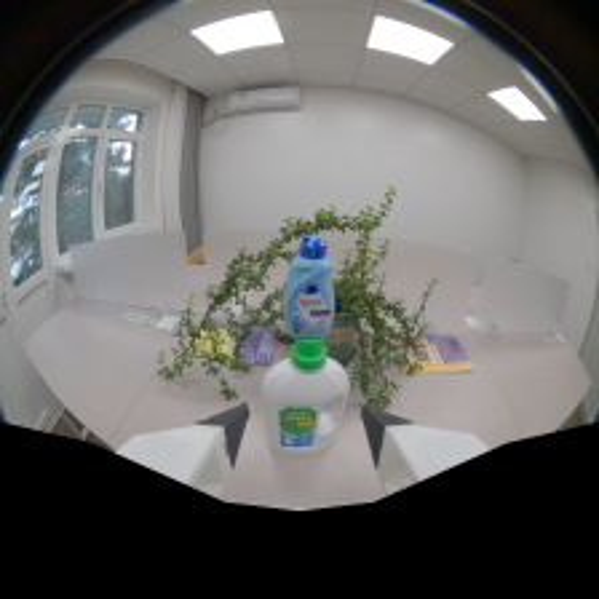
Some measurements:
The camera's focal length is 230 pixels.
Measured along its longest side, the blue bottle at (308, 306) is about 106 millimetres.
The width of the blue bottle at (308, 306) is 44 millimetres.
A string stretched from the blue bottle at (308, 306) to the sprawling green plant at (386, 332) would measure 368 millimetres.
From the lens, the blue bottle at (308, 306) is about 243 millimetres away.
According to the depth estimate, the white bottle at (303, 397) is 280 millimetres from the camera.
